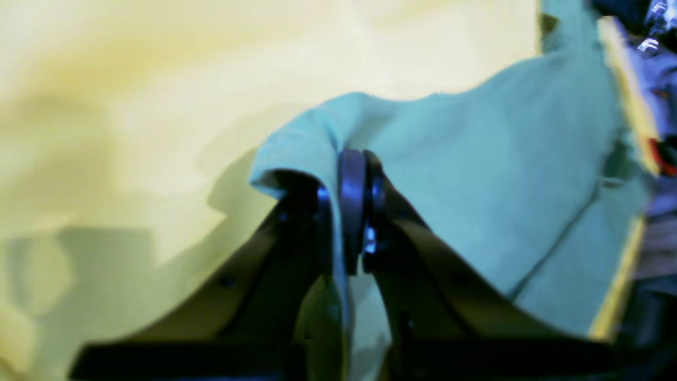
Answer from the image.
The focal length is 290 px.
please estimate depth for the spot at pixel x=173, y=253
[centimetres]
11.7 centimetres
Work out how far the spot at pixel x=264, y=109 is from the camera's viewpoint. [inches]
5.6 inches
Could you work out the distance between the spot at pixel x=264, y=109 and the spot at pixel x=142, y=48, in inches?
2.1 inches
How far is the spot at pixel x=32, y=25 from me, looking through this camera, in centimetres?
9.8 centimetres
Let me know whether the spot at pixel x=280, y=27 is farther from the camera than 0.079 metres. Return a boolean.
true
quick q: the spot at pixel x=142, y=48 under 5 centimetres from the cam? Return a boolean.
false
